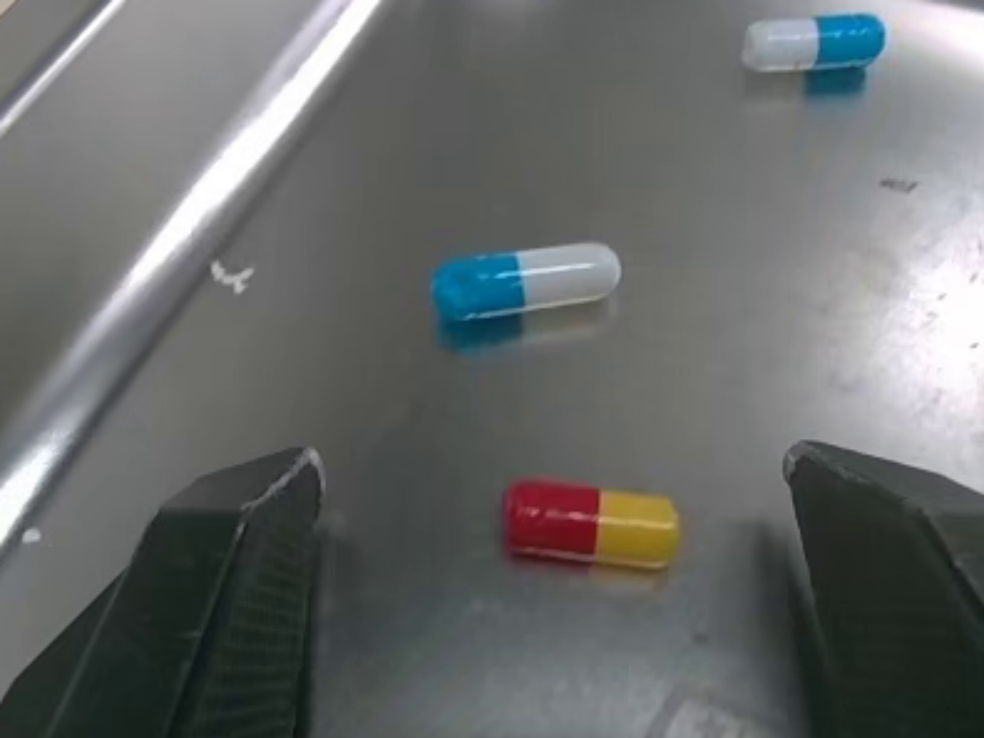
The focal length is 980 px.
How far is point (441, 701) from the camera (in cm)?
9.5
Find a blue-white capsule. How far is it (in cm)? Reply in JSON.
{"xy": [510, 282], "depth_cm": 11.6}
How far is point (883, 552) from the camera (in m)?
0.086
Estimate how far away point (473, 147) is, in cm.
13.3
